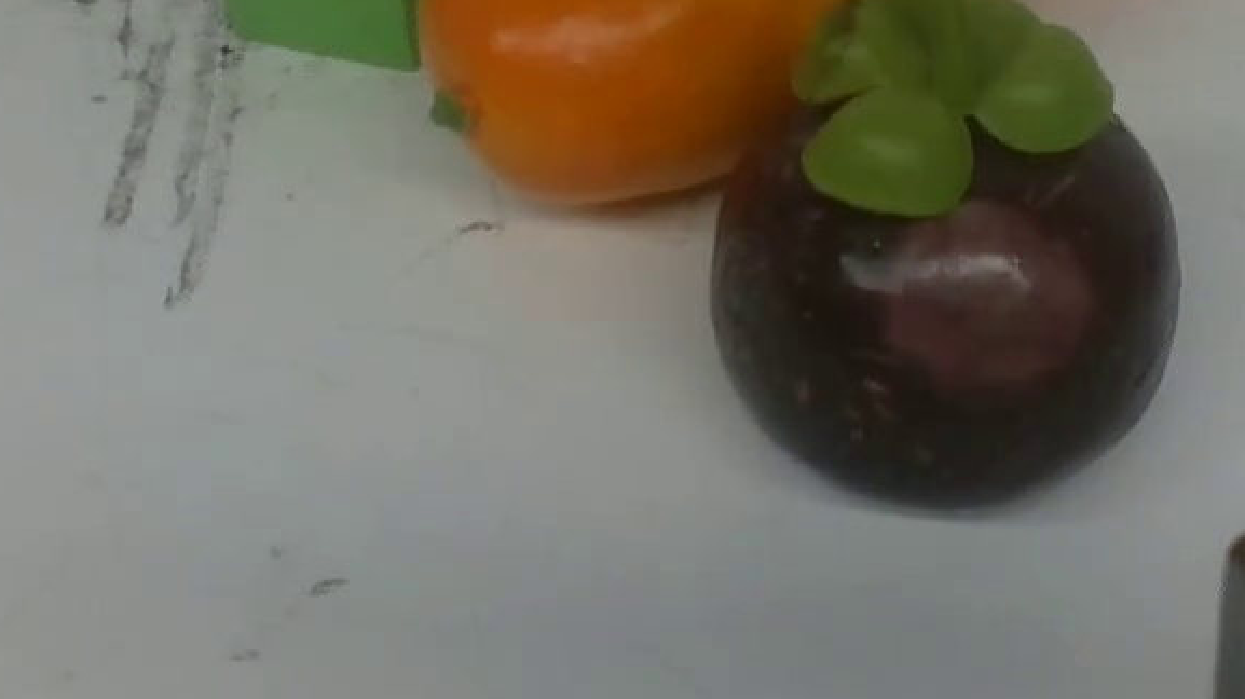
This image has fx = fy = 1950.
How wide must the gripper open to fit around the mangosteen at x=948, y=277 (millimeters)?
Around 60 mm
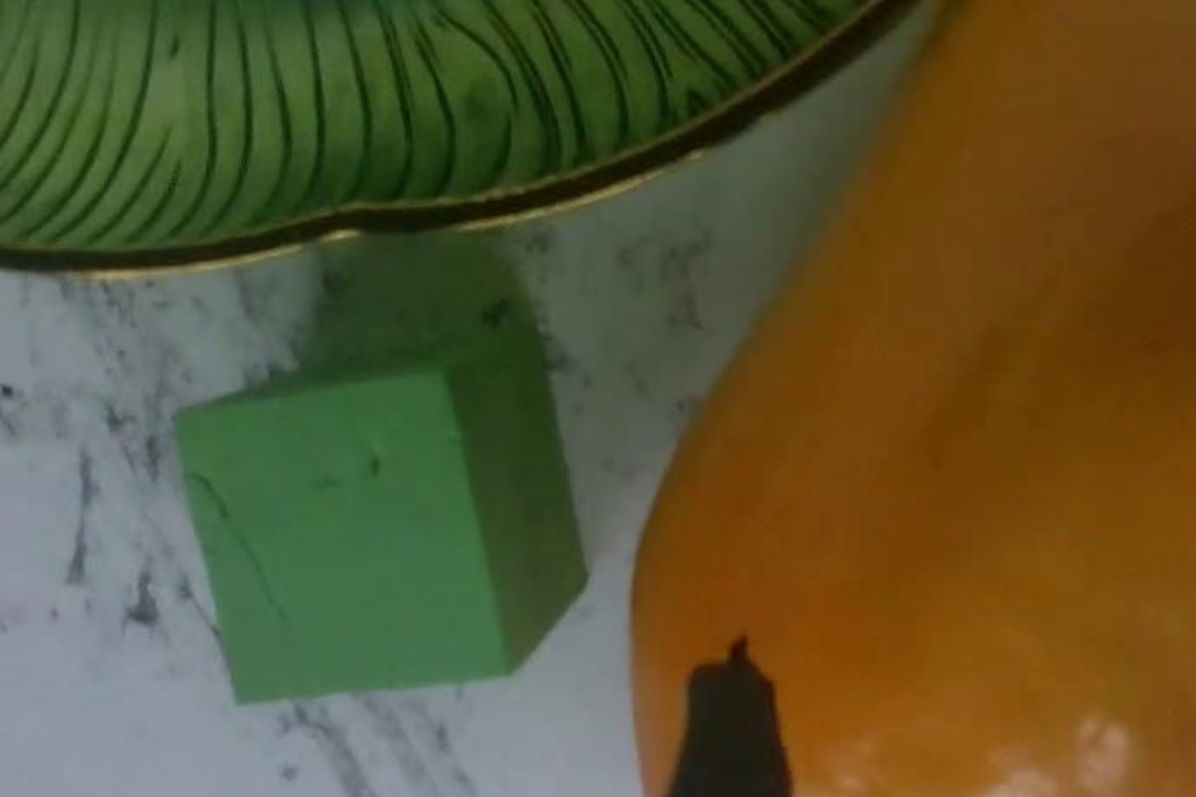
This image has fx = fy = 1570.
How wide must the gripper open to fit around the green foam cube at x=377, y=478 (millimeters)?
Around 45 mm
